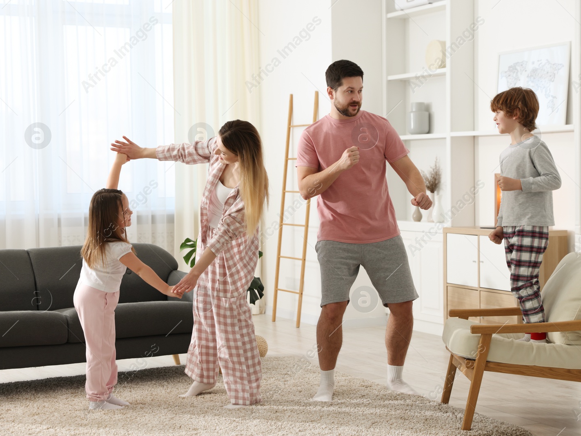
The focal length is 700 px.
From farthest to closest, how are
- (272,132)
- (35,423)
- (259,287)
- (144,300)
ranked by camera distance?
(272,132) → (259,287) → (144,300) → (35,423)

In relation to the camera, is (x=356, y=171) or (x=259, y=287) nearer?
(x=356, y=171)

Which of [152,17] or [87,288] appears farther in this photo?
[152,17]

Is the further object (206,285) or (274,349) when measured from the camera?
(274,349)

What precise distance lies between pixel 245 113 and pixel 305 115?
0.80 m

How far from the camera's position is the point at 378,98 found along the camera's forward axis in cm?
577

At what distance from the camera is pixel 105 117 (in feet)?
19.4

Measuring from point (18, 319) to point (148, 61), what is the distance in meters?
3.22

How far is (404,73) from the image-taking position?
5.74 meters

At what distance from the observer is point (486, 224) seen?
5.19 m

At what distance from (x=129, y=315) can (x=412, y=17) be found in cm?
354

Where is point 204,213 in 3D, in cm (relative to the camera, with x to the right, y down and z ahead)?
(-40, -2, 320)

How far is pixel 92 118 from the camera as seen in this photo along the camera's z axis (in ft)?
19.2

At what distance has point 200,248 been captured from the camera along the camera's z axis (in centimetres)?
326

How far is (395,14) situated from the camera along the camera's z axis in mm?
5658

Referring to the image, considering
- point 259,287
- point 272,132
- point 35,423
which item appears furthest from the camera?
point 272,132

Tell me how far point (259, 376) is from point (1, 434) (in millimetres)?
1124

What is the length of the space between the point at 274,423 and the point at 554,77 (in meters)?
3.02

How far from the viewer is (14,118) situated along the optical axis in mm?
5556

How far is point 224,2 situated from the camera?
249 inches

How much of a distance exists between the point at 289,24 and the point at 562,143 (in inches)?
102

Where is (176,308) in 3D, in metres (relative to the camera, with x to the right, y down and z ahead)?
(-0.61, 0.49, 3.73)

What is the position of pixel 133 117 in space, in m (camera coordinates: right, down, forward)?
(-1.35, -0.86, 5.99)
